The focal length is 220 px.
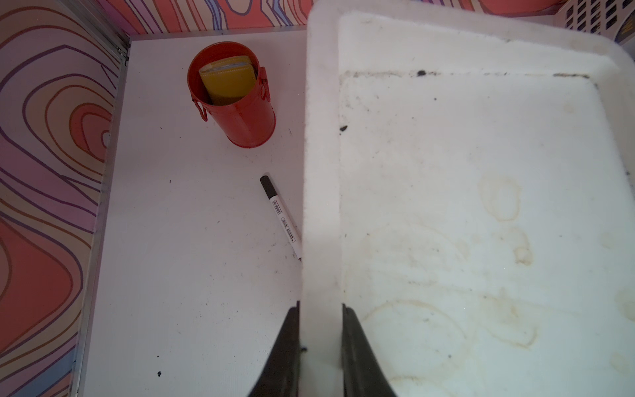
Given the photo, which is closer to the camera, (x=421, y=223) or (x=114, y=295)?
(x=421, y=223)

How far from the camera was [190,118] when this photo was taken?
396 mm

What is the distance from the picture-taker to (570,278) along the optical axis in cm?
11.7

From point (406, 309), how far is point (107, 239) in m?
0.448

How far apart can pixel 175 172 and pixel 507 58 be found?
0.428 m

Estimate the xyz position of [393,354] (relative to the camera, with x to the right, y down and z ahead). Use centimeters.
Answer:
(3.6, 6.9, 10.3)

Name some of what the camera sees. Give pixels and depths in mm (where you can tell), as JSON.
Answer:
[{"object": "red cup", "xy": [233, 96]}, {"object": "marker", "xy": [279, 212], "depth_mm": 352}]

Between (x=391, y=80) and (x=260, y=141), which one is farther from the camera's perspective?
(x=260, y=141)

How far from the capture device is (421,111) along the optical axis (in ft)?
0.431

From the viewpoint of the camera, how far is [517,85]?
0.450ft

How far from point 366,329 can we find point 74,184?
511 mm

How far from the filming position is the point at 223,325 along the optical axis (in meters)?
0.321

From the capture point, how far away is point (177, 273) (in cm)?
33.8

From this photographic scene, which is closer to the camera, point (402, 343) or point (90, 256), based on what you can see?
point (402, 343)

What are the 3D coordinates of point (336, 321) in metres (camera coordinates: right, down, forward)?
(0.007, 0.043, 0.081)

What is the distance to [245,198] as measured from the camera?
361 millimetres

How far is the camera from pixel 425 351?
105 millimetres
